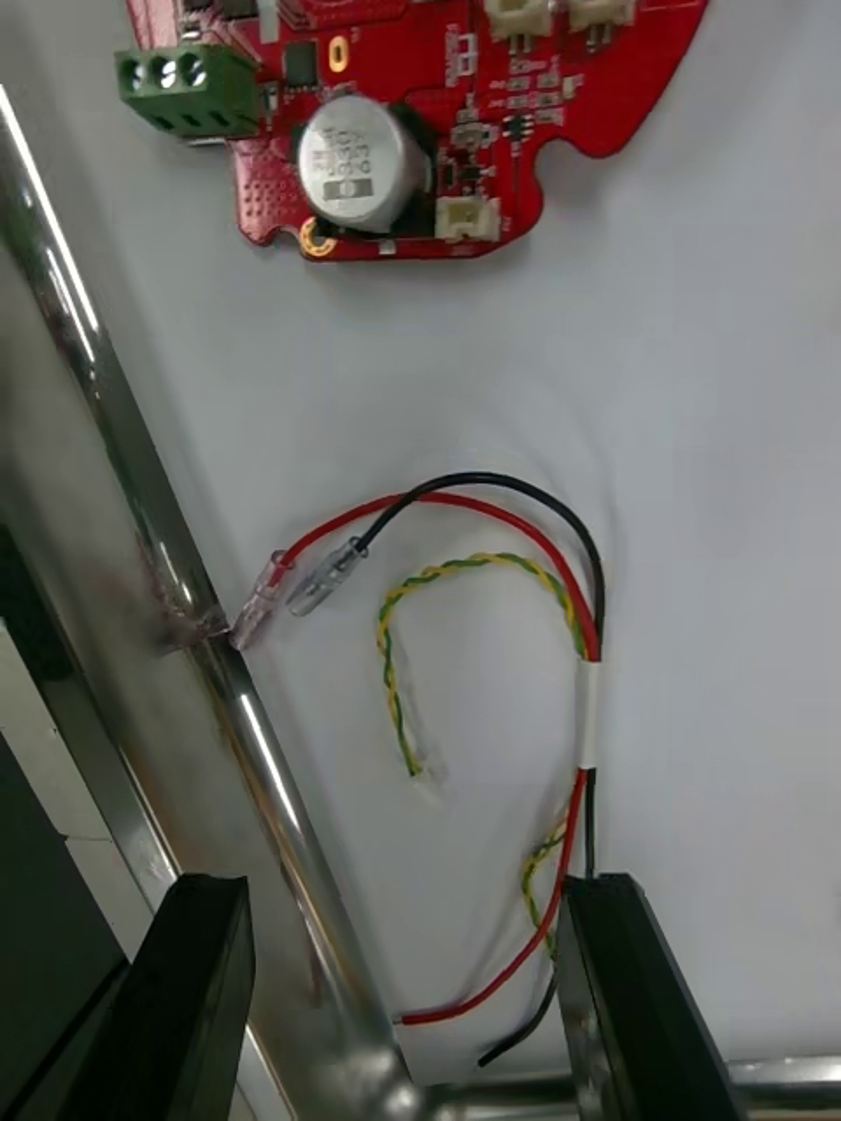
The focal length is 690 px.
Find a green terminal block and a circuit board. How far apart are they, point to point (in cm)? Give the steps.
Green terminal block: at (191, 91), depth: about 10.1 cm
Circuit board: at (482, 95), depth: about 10.1 cm
Gap in the image plane: about 4.3 cm
Depth gap = 10.1 - 10.1 = 0.0 cm
Straight-line distance = sqrt(gap in the image plane^2 + depth gap^2) = sqrt(4.3^2 + 0.0^2) = 4.3 cm
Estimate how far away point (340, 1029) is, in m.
0.176
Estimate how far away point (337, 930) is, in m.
0.176
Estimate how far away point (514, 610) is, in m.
0.140
